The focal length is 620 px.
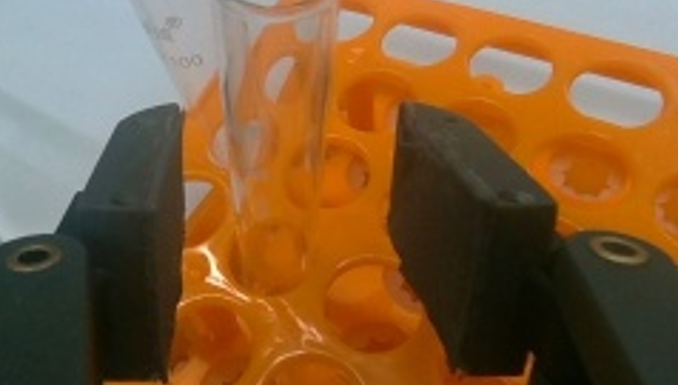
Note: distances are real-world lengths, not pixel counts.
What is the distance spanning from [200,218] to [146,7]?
2.02 inches

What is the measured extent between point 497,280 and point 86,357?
0.160 ft

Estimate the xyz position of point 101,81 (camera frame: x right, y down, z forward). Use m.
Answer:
(-0.092, -0.043, 0.229)

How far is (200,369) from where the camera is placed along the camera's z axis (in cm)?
11.6

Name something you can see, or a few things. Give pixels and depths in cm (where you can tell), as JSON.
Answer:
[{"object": "orange rack", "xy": [639, 175], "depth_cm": 12.9}, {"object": "upright glass tube", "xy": [277, 35]}]

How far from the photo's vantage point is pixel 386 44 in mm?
168

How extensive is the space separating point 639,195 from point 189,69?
0.088m

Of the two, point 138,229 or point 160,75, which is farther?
point 160,75

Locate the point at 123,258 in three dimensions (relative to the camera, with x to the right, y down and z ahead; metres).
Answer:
(-0.026, 0.008, 0.073)

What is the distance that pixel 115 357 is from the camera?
0.248ft

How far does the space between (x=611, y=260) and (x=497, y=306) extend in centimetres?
1.4

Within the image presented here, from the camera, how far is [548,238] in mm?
78

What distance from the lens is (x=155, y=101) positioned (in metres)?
0.220

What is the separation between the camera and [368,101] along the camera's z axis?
150 mm

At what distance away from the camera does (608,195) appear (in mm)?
129

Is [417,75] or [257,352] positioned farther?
[417,75]

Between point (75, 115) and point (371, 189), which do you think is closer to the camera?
point (371, 189)

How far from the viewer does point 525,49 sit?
0.151 m
